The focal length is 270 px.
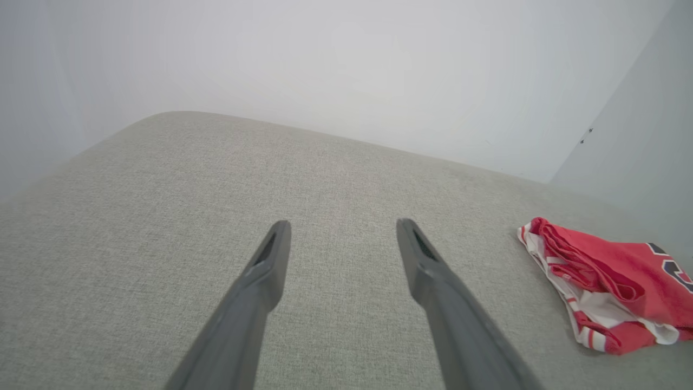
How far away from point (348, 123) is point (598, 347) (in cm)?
60.8

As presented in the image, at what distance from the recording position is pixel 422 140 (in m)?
0.733

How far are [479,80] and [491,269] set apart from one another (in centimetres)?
52.9

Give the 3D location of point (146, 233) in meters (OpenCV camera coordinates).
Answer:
(-0.183, 0.046, 0.244)

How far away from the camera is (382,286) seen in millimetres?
247

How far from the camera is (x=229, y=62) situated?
2.041 feet

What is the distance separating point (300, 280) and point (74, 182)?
0.926ft

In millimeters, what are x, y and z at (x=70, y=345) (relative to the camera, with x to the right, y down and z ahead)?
(-180, 108, 165)

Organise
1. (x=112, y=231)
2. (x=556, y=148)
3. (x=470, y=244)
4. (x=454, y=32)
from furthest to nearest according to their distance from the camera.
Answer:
(x=556, y=148), (x=454, y=32), (x=470, y=244), (x=112, y=231)

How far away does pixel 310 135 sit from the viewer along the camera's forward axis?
20.03 inches

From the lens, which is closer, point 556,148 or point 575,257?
point 575,257

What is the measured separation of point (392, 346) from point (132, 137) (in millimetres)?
449

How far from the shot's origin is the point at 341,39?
1.958 feet

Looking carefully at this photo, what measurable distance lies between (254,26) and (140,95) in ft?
1.140

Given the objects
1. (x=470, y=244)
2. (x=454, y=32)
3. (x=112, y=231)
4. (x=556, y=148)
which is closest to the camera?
(x=112, y=231)

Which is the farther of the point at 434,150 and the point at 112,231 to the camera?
the point at 434,150

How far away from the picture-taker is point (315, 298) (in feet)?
0.743

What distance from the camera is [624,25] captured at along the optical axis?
1.913 feet

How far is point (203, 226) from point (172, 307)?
0.084 meters

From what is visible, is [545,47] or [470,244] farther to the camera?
[545,47]

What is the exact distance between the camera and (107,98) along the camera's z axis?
667mm

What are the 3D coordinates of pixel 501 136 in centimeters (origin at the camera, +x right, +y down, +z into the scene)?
(43.5, -13.1, 73.2)

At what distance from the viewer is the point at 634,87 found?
667mm
